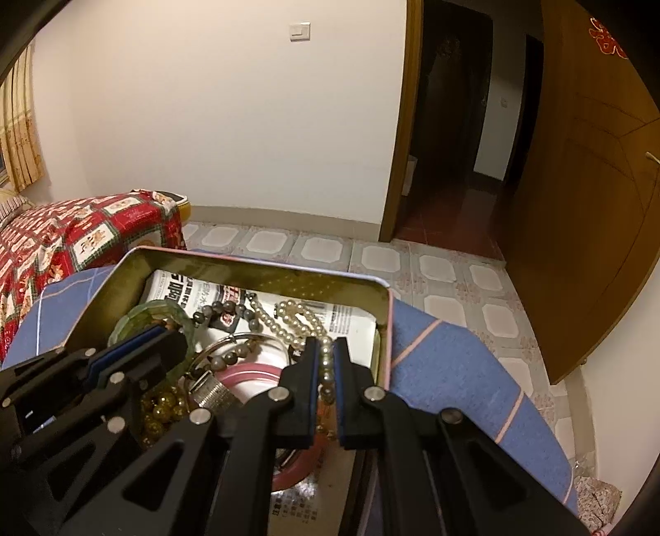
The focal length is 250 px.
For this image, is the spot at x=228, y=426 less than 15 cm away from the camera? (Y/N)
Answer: Y.
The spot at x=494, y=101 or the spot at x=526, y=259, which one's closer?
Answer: The spot at x=526, y=259.
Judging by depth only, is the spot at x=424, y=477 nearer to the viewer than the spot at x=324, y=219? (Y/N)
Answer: Y.
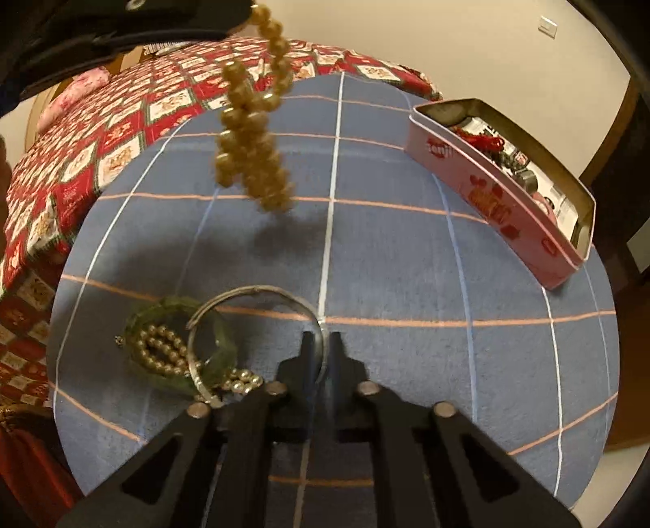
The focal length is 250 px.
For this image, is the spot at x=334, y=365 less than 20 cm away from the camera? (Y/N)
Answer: Y.
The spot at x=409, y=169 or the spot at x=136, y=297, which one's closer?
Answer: The spot at x=136, y=297.
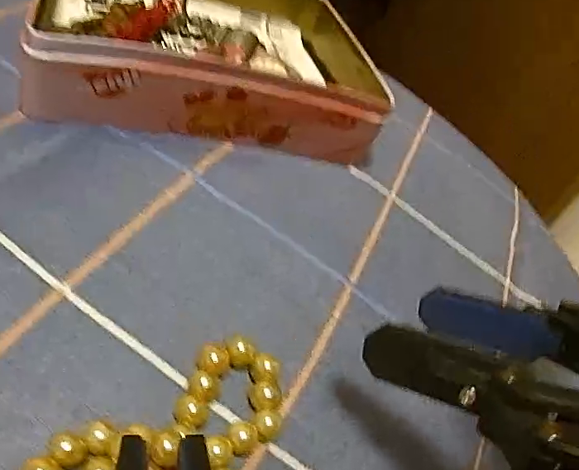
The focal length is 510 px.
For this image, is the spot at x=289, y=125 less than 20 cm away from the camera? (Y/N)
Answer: N.
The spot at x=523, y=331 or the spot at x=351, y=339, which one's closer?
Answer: The spot at x=523, y=331.
